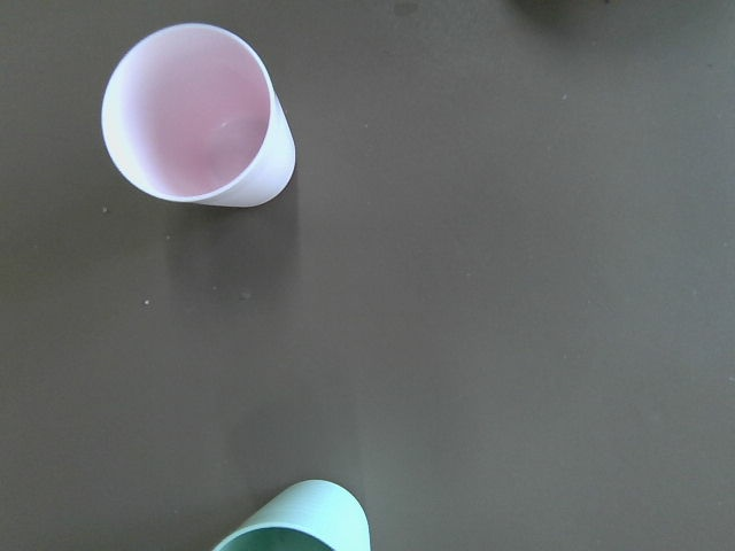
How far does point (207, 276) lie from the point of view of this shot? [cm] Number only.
30.8
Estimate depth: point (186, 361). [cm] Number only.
30.7
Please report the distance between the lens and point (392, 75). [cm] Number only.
30.1
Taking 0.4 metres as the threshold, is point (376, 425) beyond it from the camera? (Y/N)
N
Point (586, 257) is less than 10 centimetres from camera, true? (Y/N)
N
